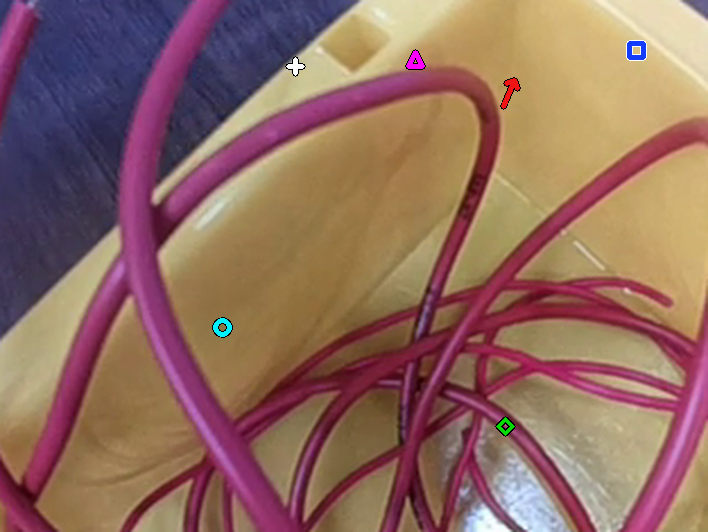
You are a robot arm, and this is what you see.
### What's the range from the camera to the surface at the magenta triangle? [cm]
9.5

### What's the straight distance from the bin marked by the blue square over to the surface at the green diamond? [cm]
8.1

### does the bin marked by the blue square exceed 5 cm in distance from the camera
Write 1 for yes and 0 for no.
1

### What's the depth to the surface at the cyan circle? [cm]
11.2

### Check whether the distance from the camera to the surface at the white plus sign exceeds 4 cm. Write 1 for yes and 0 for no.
1

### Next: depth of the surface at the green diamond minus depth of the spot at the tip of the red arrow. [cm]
2.7

